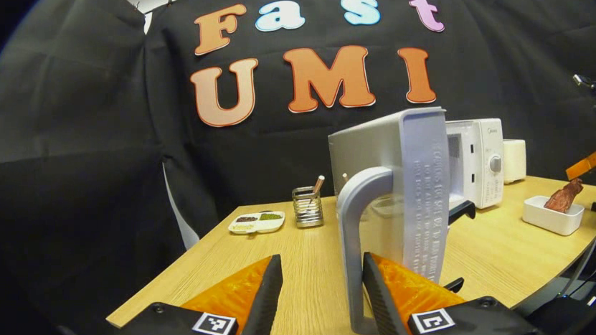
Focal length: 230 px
Work out which of the swung-open door seen at x=412, y=185 and the spot at x=368, y=21 is closer to the camera.
the swung-open door seen at x=412, y=185
Please report the distance between the lens and the spot at x=130, y=163.
approximately 74.4 cm
What's the distance to the spot at x=235, y=232 from the camera position?
approximately 59.9 cm
the camera and the spot at x=418, y=26 more than 40 cm apart? Answer yes or no.
yes
